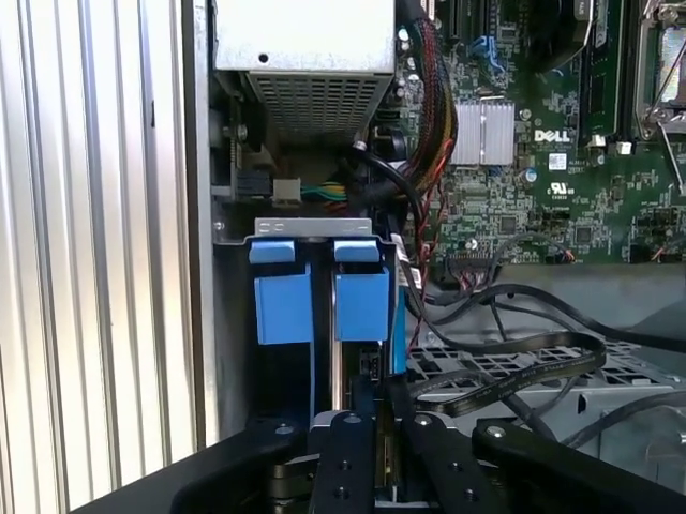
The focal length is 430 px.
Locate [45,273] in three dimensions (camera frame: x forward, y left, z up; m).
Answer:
(0.300, 0.212, -0.008)

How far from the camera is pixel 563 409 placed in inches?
9.39

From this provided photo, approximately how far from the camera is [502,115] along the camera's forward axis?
0.292 metres

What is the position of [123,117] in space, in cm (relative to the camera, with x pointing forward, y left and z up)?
(29.8, 15.4, 10.3)

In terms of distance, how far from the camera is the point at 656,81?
0.303 meters

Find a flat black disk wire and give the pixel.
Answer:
[513,377]

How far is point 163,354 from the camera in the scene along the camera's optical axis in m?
0.314

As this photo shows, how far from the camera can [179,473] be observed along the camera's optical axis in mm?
84

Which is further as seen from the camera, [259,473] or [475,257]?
[475,257]

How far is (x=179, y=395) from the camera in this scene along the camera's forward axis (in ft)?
1.041

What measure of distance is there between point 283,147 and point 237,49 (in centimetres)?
13.4

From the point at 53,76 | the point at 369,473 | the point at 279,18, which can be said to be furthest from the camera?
the point at 53,76

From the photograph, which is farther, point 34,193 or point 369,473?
point 34,193

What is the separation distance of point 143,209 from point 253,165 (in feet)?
0.507

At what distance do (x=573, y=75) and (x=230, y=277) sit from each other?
284mm

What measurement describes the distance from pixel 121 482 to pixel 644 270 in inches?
17.14

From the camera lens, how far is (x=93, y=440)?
313 mm

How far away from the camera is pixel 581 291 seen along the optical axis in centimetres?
33.0
